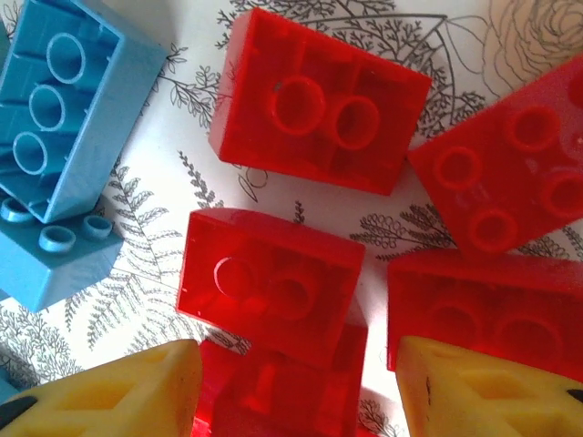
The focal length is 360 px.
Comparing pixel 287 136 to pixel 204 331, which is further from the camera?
pixel 204 331

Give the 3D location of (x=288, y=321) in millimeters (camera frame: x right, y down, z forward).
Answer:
(-2, 29, 98)

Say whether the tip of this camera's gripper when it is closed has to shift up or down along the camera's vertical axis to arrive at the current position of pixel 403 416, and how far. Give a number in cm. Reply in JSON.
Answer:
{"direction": "down", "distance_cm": 3.2}

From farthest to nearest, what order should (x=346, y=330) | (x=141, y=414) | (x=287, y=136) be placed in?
1. (x=346, y=330)
2. (x=287, y=136)
3. (x=141, y=414)

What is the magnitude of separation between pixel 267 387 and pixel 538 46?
0.110m

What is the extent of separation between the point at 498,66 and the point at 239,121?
0.068 metres

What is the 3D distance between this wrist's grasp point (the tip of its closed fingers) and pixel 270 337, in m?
0.010

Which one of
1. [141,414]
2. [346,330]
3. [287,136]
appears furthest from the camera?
[346,330]

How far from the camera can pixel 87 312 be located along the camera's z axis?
0.482 feet

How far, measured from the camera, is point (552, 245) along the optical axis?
0.096 meters

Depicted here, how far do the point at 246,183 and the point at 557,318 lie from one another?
0.090 meters

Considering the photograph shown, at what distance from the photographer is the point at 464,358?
0.075 metres

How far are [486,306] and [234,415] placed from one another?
0.216 ft

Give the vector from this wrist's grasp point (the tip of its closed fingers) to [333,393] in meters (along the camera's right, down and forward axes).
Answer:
(0.009, 0.010, -0.001)

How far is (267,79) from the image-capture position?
0.076 m

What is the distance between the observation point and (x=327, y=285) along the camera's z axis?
0.094m

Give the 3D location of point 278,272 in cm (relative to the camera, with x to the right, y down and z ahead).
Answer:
(-0.4, 1.5, 9.6)

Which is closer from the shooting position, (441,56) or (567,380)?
(567,380)

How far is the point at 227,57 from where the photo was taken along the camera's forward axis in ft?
0.281

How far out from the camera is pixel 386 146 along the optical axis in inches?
3.57

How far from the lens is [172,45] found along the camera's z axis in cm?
11.2

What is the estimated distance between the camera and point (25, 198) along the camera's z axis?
0.111m

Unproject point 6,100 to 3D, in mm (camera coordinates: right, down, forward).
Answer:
(-86, -35, 106)

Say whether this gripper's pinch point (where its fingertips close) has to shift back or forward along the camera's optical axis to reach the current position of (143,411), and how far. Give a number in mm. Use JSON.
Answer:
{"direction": "back", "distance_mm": 32}

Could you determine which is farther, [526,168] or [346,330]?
[346,330]

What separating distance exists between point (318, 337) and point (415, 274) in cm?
3.1

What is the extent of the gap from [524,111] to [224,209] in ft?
0.267
